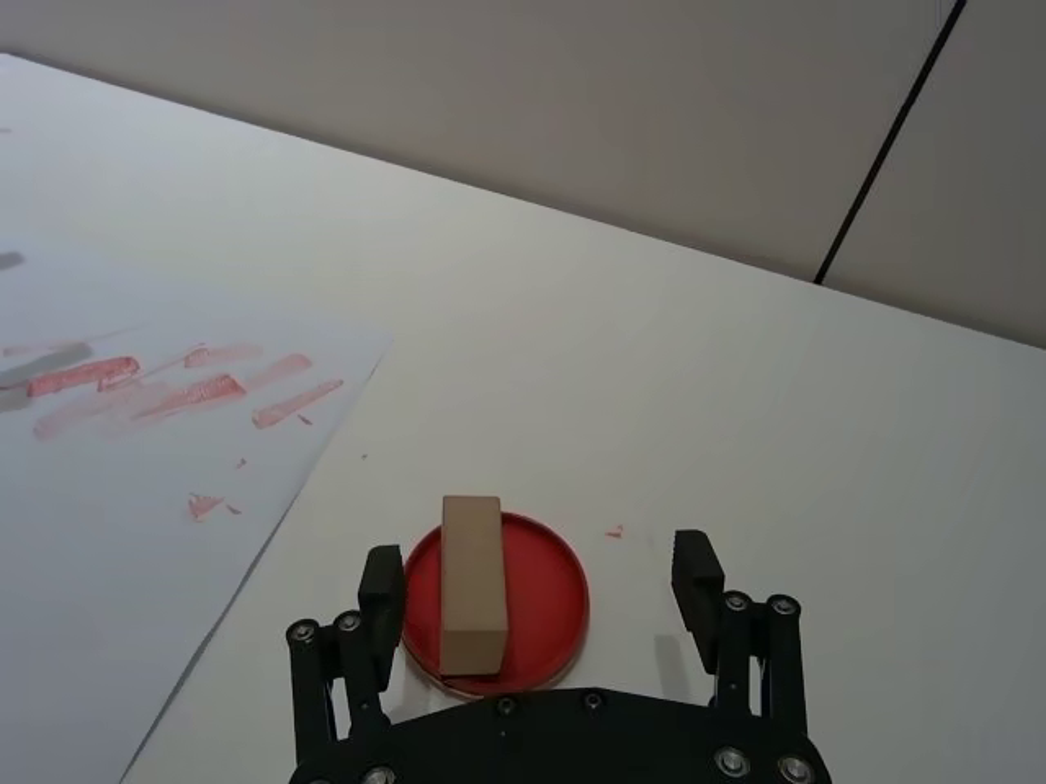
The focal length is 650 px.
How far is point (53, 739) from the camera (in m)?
0.18
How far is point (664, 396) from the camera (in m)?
0.32
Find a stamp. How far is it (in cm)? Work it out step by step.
Location: (469, 579)
Endpoints: (473, 497), (473, 673)
Size in pixels = 673 - 497 = 176 px
True size ≈ 5.6 cm
Depth = focal length · true size / size in pixels = 650 · 5.6 / 176 = 20.7 cm
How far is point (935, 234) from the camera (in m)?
0.37
